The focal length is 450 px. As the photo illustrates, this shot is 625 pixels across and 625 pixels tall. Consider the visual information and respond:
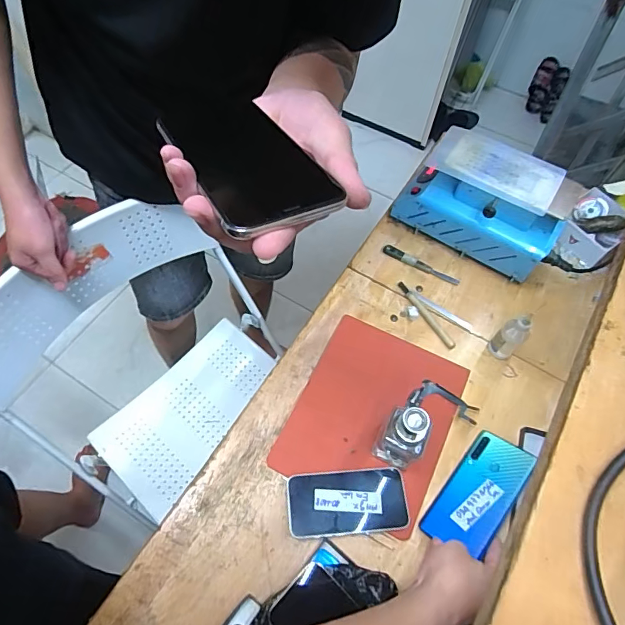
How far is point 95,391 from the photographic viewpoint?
1317mm

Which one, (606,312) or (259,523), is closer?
(606,312)

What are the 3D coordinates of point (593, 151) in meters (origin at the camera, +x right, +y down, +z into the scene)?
(0.766, -0.440, 1.235)

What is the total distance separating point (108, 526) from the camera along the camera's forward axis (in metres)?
1.125

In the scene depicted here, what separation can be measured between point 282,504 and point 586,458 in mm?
421

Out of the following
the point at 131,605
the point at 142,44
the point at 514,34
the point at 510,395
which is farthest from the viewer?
the point at 514,34

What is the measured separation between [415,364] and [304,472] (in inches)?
8.49

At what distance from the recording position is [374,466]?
57.1cm

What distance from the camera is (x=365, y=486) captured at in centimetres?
55.3

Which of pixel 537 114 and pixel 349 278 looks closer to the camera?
pixel 349 278

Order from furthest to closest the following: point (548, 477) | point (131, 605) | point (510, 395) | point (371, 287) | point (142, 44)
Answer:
point (371, 287) > point (510, 395) > point (131, 605) > point (142, 44) > point (548, 477)

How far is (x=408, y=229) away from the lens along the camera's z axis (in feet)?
2.501

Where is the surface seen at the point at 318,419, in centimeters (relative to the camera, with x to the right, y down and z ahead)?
(0.9, 14.7, 61.4)

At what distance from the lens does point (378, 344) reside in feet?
2.158

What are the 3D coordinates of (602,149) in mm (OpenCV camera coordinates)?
(780, -436, 1215)

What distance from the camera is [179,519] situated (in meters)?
0.546

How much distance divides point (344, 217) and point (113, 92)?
1.168 m

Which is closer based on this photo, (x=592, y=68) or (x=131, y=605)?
(x=131, y=605)

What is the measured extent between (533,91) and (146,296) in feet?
5.658

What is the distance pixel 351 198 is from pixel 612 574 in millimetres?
210

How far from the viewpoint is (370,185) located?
5.602 feet

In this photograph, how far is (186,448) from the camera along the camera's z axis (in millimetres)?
871

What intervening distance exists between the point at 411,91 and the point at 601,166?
3.083ft
